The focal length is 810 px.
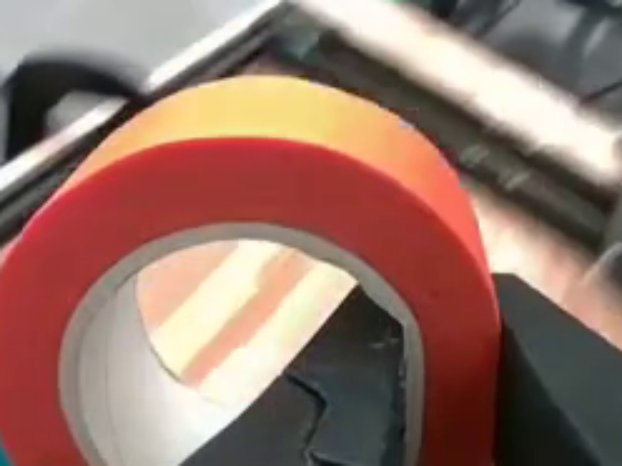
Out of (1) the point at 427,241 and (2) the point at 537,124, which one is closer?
(1) the point at 427,241

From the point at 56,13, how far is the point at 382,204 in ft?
7.15

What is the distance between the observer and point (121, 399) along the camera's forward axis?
0.11 m

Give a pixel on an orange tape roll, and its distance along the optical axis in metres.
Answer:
(247, 264), 0.508 metres

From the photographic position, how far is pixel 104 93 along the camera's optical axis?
0.56 m

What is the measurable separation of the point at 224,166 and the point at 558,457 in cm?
4.2

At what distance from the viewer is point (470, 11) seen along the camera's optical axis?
7.641 feet

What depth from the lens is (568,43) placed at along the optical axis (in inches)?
101.25

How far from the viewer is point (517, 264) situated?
0.60 m

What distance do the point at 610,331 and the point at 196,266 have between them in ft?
0.97

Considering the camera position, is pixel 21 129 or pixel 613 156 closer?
pixel 21 129

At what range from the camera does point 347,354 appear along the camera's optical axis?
3.17 inches

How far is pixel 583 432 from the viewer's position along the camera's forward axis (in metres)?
0.07

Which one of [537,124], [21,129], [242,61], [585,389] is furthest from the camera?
[537,124]

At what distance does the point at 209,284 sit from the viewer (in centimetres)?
49.1

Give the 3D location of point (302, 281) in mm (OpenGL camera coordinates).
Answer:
(-5, -30, -511)

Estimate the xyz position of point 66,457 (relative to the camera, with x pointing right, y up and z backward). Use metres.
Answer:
(-0.029, -0.027, -0.100)
